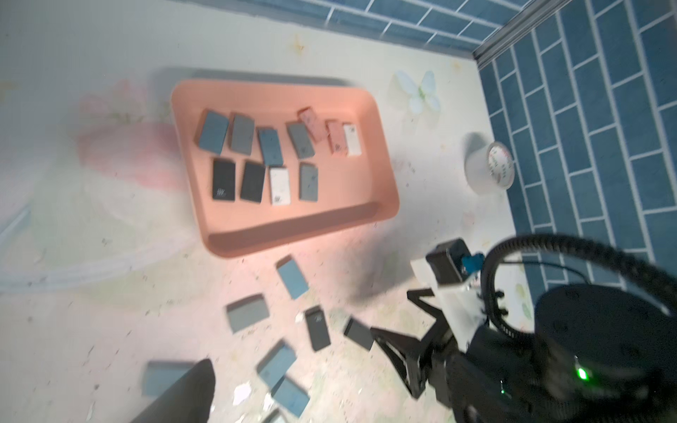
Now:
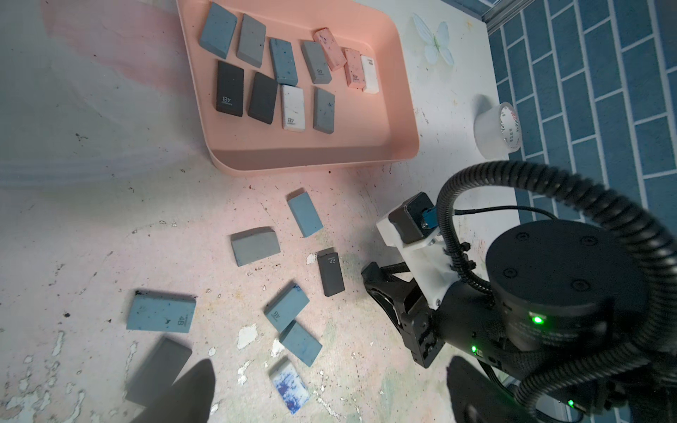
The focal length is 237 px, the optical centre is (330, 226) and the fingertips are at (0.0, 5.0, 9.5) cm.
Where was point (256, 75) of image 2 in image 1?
[246, 164]
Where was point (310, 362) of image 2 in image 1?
[299, 413]
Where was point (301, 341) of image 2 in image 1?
[290, 395]
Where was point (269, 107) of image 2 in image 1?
[258, 190]
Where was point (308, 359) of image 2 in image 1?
[297, 410]
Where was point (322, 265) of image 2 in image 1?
[310, 322]
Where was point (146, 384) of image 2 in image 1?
out of view
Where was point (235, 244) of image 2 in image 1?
[230, 313]
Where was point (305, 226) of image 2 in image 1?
[293, 289]
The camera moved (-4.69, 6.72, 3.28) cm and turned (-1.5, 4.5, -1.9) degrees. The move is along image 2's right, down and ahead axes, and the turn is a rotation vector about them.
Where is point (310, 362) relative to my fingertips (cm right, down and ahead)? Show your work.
In image 1: (299, 413)
Lens distortion: small, but non-square pixels can throw off triangulation
Depth ≈ 26.2 cm
Right of the camera ≈ -2.2 cm
Down from the camera ≈ 14.0 cm
From the fingertips = (right, down, depth) - fingertips = (-2.2, 14.0, 26.2) - (0.0, 5.0, 9.5) = (-2.2, 9.0, 16.7) cm
If I closed now, would that point be between the fingertips? no
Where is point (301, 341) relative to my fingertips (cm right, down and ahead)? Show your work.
In image 1: (290, 395)
Lens distortion: small, but non-square pixels can throw off triangulation
Depth ≈ 25.8 cm
Right of the camera ≈ -3.1 cm
Down from the camera ≈ 11.7 cm
From the fingertips = (right, down, depth) - fingertips = (-3.1, 11.7, 25.8) - (0.0, 5.0, 9.5) = (-3.1, 6.7, 16.3) cm
If I closed now, would that point be between the fingertips? no
